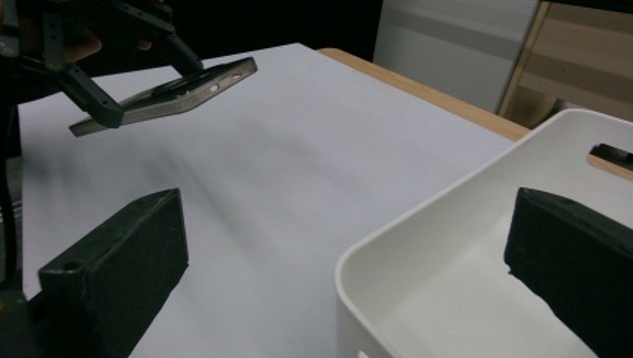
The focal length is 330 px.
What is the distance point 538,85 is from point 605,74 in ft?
0.674

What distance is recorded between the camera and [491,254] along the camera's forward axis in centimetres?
26.5

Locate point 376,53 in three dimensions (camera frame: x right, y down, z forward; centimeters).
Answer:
(33.7, -70.1, 182.9)

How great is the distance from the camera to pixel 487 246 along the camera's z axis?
0.890ft

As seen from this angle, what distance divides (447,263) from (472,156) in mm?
178

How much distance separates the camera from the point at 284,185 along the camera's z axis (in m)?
0.332

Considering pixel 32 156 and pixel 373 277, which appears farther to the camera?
pixel 32 156

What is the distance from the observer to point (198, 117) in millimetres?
443

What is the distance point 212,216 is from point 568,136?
31.7cm

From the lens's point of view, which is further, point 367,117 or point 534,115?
point 534,115

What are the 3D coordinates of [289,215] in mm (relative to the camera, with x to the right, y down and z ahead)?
(-25, 33, 298)

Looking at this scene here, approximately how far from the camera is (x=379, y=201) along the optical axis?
0.316 meters

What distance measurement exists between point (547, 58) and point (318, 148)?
130.1 centimetres

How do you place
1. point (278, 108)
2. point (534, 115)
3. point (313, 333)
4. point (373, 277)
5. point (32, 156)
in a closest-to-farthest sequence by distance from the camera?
point (373, 277) → point (313, 333) → point (32, 156) → point (278, 108) → point (534, 115)

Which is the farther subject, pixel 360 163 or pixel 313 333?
pixel 360 163

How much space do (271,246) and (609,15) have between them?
4.623ft

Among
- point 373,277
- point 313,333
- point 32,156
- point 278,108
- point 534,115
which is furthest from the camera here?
point 534,115

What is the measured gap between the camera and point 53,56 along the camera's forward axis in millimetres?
208

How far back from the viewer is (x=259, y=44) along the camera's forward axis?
4.042 feet

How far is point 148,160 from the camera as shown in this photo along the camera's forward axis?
35.8 cm

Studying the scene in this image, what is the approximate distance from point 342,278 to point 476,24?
5.153 feet

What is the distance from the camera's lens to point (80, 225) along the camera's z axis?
279mm

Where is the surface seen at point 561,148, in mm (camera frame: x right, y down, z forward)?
(214, -26, 285)
